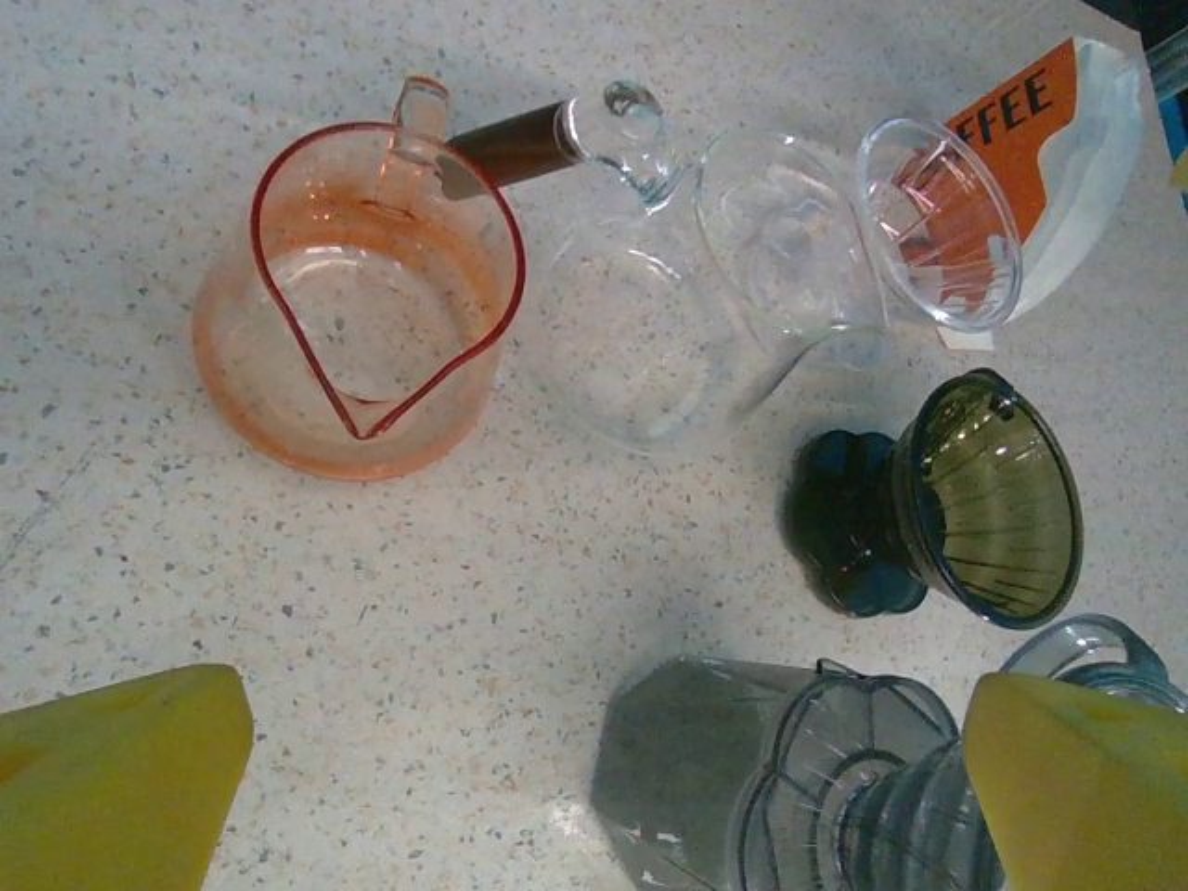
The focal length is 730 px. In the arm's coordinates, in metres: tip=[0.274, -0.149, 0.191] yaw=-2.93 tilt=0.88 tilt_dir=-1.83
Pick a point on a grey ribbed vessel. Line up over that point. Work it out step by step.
Grey ribbed vessel: pixel (743, 780)
Going straight down, the gripper lands at: (353, 676)
Offset right in the picture ≈ 0.091 m
Offset up in the picture ≈ -0.027 m
Picture right, in the arm's axes = (cos(yaw), sin(yaw)) = (cos(-2.93), sin(-2.93)) = (-0.978, -0.210)
Picture up, in the arm's axes = (-sin(yaw), cos(yaw)) = (0.210, -0.978)
Move = offset right × picture right + offset up × picture up = 0.091 × (-0.978, -0.210) + (-0.027) × (0.210, -0.978) = (-0.095, 0.007) m
Goal = tip + move = (0.274, -0.149) + (-0.095, 0.007) = (0.179, -0.142) m
Length of the move = √((-0.095)² + 0.007²) = 0.095 m
Lined up to begin with (within 0.02 m)? 0.095 ≥ 0.02, so no
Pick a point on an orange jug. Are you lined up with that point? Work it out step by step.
Orange jug: pixel (362, 307)
Going straight down, the gripper lands at: (353, 676)
Offset right in the picture ≈ -0.010 m
Offset up in the picture ≈ 0.136 m
Picture right, in the arm's axes = (cos(yaw), sin(yaw)) = (cos(-2.93), sin(-2.93)) = (-0.978, -0.210)
Picture up, in the arm's axes = (-sin(yaw), cos(yaw)) = (0.210, -0.978)
Move = offset right × picture right + offset up × picture up = -0.010 × (-0.978, -0.210) + 0.136 × (0.210, -0.978) = (0.038, -0.131) m
Goal = tip + move = (0.274, -0.149) + (0.038, -0.131) = (0.312, -0.280) m
Length of the move = √(0.038² + (-0.131)²) = 0.136 m
Lined up (within 0.02 m)? 0.136 ≥ 0.02, so no
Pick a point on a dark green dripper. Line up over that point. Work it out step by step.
Dark green dripper: pixel (984, 494)
Going straight down, the gripper lands at: (353, 676)
Offset right in the picture ≈ 0.271 m
Offset up in the picture ≈ 0.081 m
Picture right, in the arm's axes = (cos(yaw), sin(yaw)) = (cos(-2.93), sin(-2.93)) = (-0.978, -0.210)
Picture up, in the arm's axes = (-sin(yaw), cos(yaw)) = (0.210, -0.978)
Move = offset right × picture right + offset up × picture up = 0.271 × (-0.978, -0.210) + 0.081 × (0.210, -0.978) = (-0.248, -0.136) m
Goal = tip + move = (0.274, -0.149) + (-0.248, -0.136) = (0.026, -0.285) m
Length of the move = √((-0.248)² + (-0.136)²) = 0.283 m
Lined up to begin with (within 0.02 m)? 0.283 ≥ 0.02, so no
